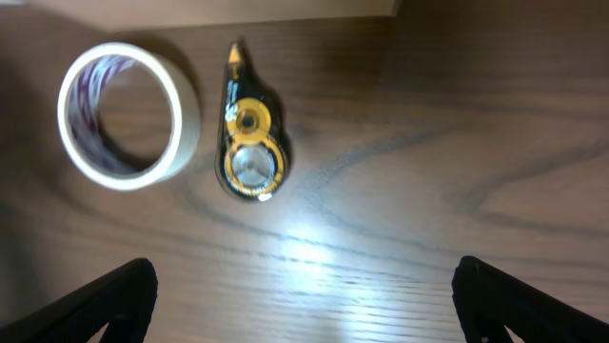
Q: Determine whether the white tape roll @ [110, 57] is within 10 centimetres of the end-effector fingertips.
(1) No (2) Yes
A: (1) No
